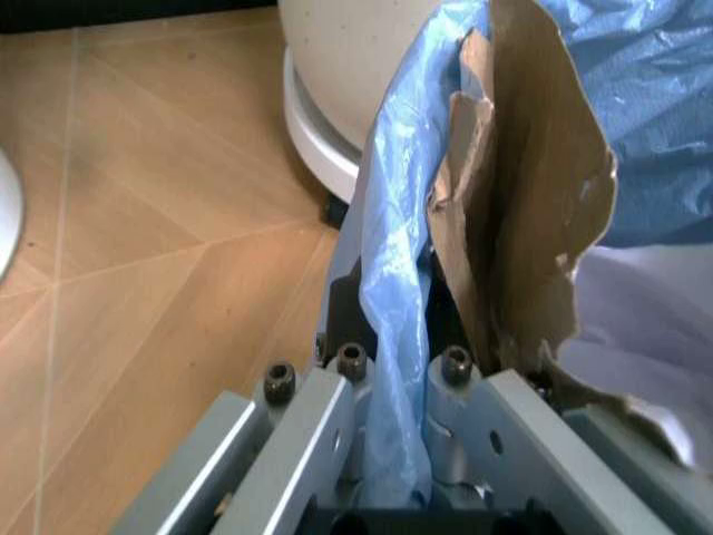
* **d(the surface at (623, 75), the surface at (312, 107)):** 425 mm.
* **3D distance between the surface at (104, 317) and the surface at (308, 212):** 297 mm.
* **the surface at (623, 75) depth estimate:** 141 mm.
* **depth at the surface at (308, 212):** 571 mm.
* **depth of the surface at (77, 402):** 424 mm.
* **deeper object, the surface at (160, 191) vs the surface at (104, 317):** The surface at (160, 191).
